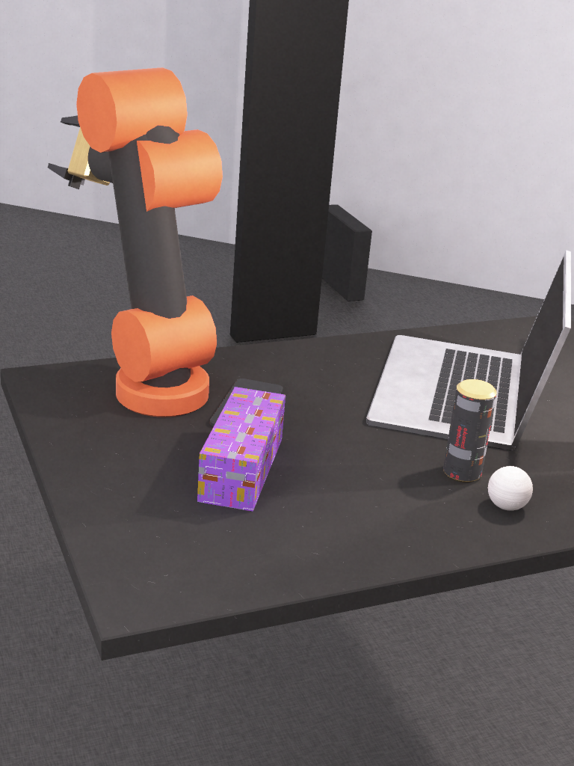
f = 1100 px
Relative to the camera, the laptop at pixel (442, 365) sits at a depth of 1.79 meters.
Relative to the camera, the ball at pixel (510, 488) sits at a depth of 1.40 meters.
Relative to the camera, the spot at (515, 52) sits at a depth of 3.75 meters.
Relative to the camera, the can at pixel (469, 430) sits at a depth of 1.45 meters.
